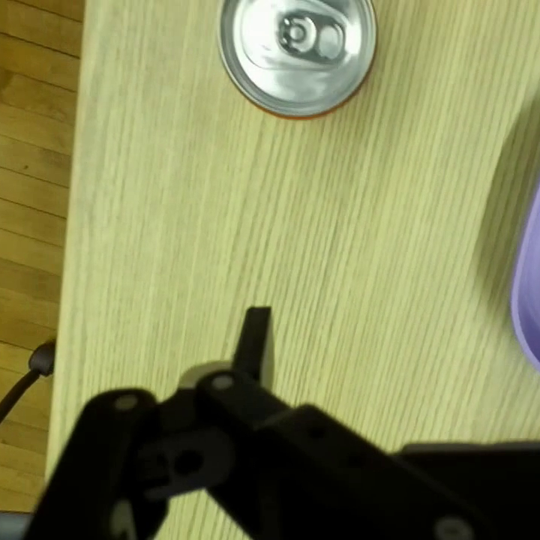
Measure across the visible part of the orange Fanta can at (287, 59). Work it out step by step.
True size ~ 5.3 cm
Endpoints: (222, 59), (372, 59)
Apparent size = 372 - 222 = 150 px
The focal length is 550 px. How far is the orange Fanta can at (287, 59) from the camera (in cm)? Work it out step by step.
Depth = focal length * true size / apparent size = 550 * 5.3 / 150 = 19.4 cm
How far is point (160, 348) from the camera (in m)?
0.331
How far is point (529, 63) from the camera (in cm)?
28.6
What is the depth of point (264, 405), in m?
0.104
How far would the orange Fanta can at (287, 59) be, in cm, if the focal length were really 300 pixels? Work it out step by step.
Depth = focal length * true size / apparent size = 300 * 5.3 / 150 = 10.6 cm
